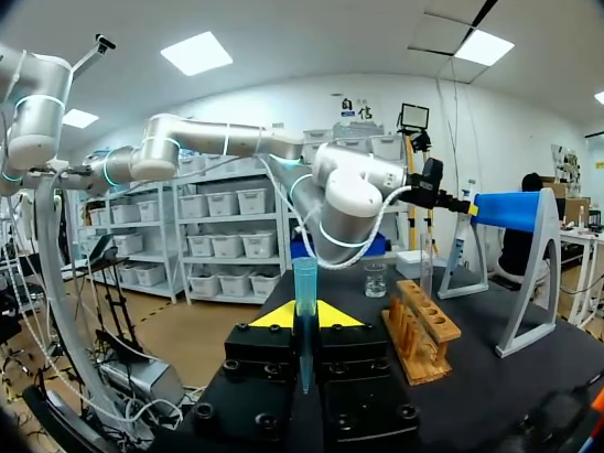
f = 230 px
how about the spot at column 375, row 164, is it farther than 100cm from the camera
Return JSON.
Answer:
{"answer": false}
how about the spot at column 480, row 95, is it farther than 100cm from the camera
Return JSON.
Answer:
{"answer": true}
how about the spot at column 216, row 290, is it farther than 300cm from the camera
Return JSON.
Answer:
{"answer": false}
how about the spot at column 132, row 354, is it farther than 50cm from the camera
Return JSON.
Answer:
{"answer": true}
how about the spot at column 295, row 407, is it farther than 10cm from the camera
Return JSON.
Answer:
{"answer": true}
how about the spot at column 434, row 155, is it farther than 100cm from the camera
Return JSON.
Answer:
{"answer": true}
